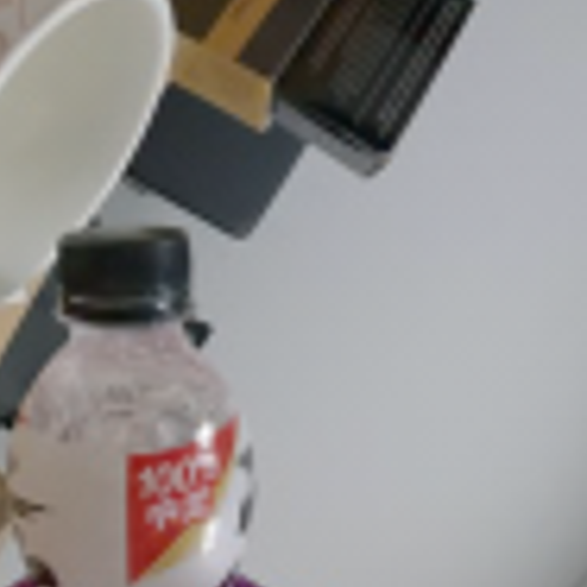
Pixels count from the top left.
whether the surface at [426, 539] is farther from the viewer than the surface at [53, 287]
(Y/N) Answer: Y
The surface at [129, 514]: less than 0.06 m from camera? (Y/N) Answer: N
Of the surface at [381, 533] and the surface at [198, 552], which has the smaller depth? Tell me briefly. Answer: Going with the surface at [198, 552].
The surface at [495, 583] closer than the surface at [72, 211]? (Y/N) Answer: N
Please compute the straight-line distance between the surface at [129, 514] and the surface at [495, 583]. Use meters. Tell me briefly. Answer: About 2.030 m apart.
